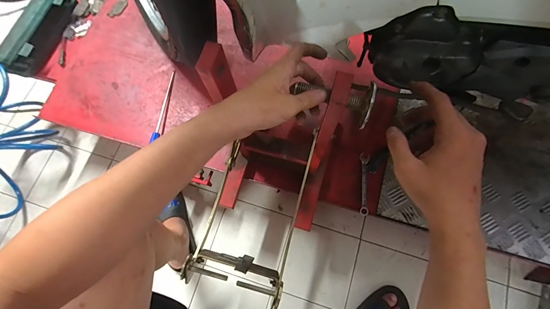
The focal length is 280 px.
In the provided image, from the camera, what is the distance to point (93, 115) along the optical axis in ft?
2.404

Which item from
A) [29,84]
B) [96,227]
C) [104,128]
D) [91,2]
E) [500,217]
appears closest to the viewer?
[96,227]

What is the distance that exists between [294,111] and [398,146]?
11.3 cm

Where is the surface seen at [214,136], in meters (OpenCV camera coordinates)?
(-0.062, -0.018, 0.285)

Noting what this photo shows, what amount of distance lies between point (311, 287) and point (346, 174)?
339 mm

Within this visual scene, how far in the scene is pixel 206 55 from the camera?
331mm

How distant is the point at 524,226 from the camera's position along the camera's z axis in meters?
0.619

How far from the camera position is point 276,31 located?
50.7cm

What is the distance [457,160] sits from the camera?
25.9 centimetres

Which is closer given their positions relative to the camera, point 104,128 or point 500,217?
point 500,217

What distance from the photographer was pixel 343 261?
30.79 inches

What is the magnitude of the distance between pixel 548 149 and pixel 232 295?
2.847 ft

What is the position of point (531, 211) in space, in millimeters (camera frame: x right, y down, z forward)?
(572, 128, 624)

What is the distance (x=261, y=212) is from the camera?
0.828 meters

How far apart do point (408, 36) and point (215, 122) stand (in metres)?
0.302

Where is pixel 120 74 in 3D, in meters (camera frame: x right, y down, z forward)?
(-0.424, -0.221, 0.767)

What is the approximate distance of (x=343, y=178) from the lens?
2.179 feet

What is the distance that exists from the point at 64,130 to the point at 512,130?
128.8 cm

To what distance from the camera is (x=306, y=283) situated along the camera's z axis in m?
0.767

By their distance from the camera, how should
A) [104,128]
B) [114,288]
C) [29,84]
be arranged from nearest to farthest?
1. [114,288]
2. [104,128]
3. [29,84]

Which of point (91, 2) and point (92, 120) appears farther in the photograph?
point (91, 2)

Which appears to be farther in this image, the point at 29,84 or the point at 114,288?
the point at 29,84
